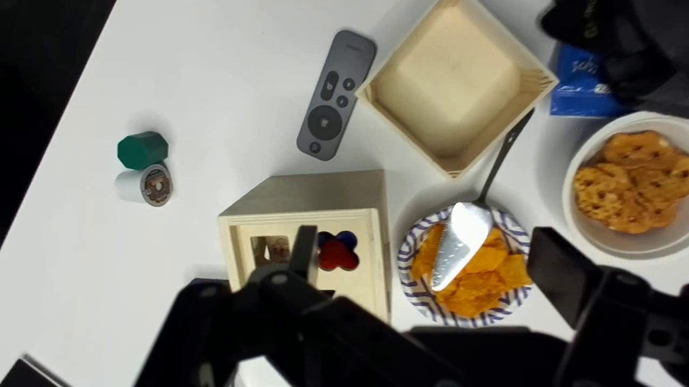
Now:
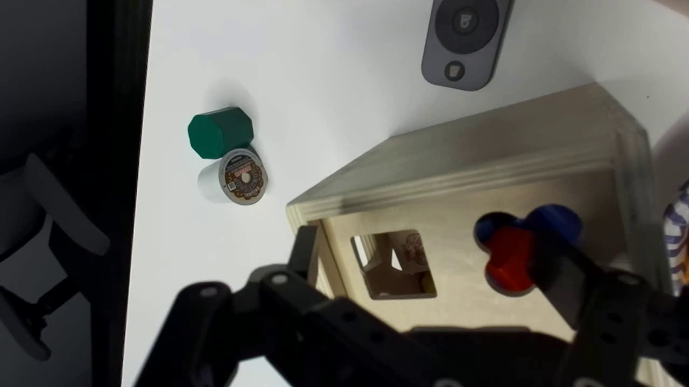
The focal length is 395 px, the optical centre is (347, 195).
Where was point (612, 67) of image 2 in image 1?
[390, 164]
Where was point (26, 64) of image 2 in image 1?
out of view
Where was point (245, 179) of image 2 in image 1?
[158, 187]
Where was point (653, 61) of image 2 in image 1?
[407, 166]
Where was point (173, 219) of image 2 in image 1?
[69, 208]
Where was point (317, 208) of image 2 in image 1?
[235, 220]
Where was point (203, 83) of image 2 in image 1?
[131, 109]
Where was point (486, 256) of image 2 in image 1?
[319, 252]
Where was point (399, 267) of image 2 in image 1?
[268, 257]
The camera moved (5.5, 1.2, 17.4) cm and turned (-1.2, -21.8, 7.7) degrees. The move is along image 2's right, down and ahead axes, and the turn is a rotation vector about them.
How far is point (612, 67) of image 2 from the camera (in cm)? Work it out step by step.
Same point in image 1: (390, 164)
Lens distortion: small
Without the rotation = (390, 164) rotated by (1.2, 21.8, -7.7) degrees = (551, 134)
Shift in y = 134 - 67 = 67 px
Pixels from centre = 134 - 195 = -61 px
Depth = (focal length * move down - pixels from centre * move ahead) / shift = (395 * 1.2 - (-61) * 17.4) / 67 = (474 - (-1061.4)) / 67 = 1535.4 / 67 = 22.9 cm
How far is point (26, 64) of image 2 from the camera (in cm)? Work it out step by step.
Same point in image 1: out of view, so can't triangulate
Depth by eye ~ 127.0 cm
